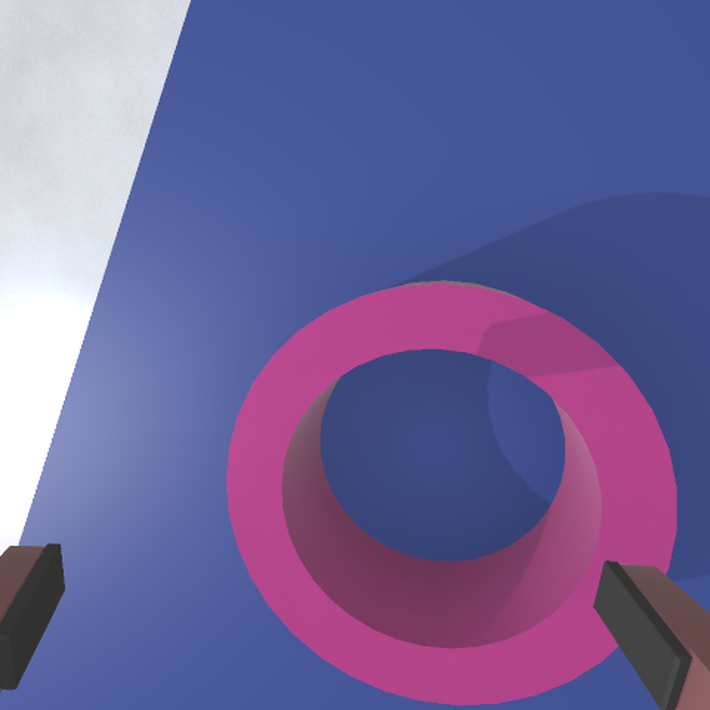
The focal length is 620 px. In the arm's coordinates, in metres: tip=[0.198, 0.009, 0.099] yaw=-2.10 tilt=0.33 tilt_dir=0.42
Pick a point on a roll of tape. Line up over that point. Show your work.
Roll of tape: pixel (457, 607)
Spot straight below the gripper: (389, 431)
Offset right in the picture ≈ 0.024 m
Offset up in the picture ≈ -0.041 m
Picture right, in the arm's axes = (cos(yaw), sin(yaw)) = (cos(-2.10), sin(-2.10)) = (-0.505, -0.863)
Picture up, in the arm's axes = (-sin(yaw), cos(yaw)) = (0.863, -0.505)
Move = offset right × picture right + offset up × picture up = 0.024 × (-0.505, -0.863) + (-0.041) × (0.863, -0.505) = (-0.048, 0.000) m
New position = tip + move = (0.198, 0.009) + (-0.048, 0.000) = (0.150, 0.009) m
Distance to move = √((-0.048)² + 0.000²) = 0.048 m
Lined up before the move (within 0.02 m)? 0.048 ≥ 0.02, so no
